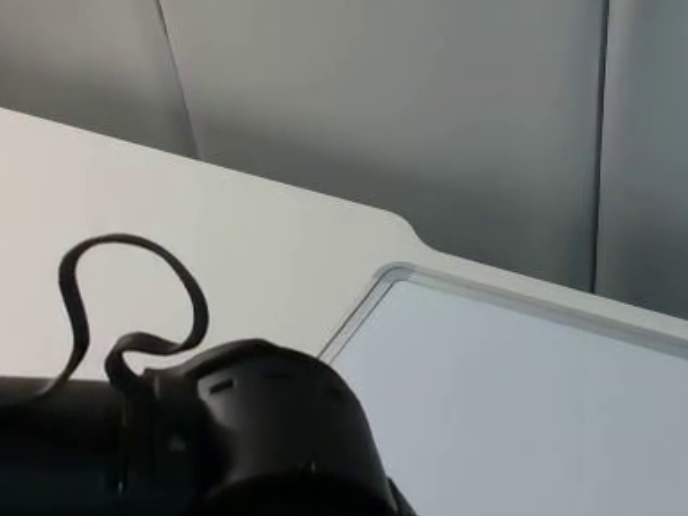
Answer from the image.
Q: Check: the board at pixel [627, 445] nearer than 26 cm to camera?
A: No.
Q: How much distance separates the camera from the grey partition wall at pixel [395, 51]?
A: Estimated at 82.1 cm.
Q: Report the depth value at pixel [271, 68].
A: Maybe 90.7 cm.
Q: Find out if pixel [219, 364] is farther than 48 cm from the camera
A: No.
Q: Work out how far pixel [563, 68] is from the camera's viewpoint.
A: Roughly 74.5 cm.
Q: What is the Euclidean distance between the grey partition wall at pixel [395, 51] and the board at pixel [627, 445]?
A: 34.7 cm
